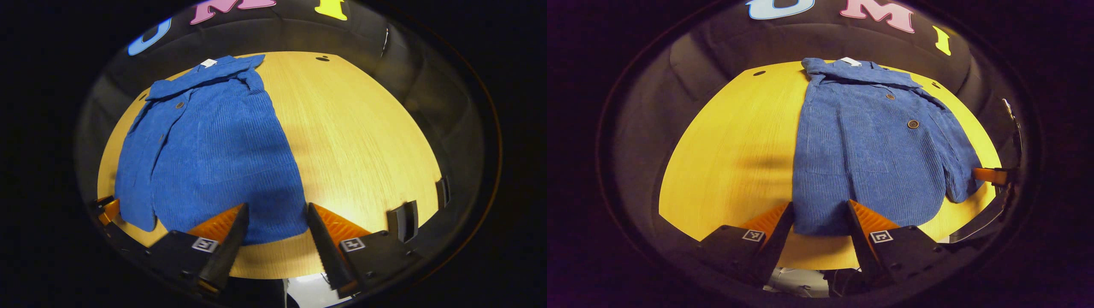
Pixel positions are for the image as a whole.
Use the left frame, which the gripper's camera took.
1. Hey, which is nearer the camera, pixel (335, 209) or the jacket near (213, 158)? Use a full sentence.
Comparing pixel (335, 209) and the jacket near (213, 158), the smaller distance from the camera belongs to pixel (335, 209).
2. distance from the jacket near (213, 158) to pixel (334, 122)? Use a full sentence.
Taking depth into account, the jacket near (213, 158) and pixel (334, 122) are 19.4 centimeters apart.
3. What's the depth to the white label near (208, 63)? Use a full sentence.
Along the camera's viewing axis, the white label near (208, 63) is 38.2 centimeters out.
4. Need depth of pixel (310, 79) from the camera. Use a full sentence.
Judging by eye, pixel (310, 79) is 28.2 centimeters from the camera.
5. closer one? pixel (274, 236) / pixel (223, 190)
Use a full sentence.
Of pixel (274, 236) and pixel (223, 190), the shallower in depth is pixel (274, 236).
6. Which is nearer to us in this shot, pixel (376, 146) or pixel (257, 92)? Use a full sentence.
Between pixel (376, 146) and pixel (257, 92), the one more in the foreground is pixel (376, 146).
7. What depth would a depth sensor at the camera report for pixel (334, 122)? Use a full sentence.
Seen from the camera, pixel (334, 122) lies at a depth of 20.2 centimeters.
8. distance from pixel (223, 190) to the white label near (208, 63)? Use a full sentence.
The vector from pixel (223, 190) to the white label near (208, 63) has a length of 57.7 centimeters.
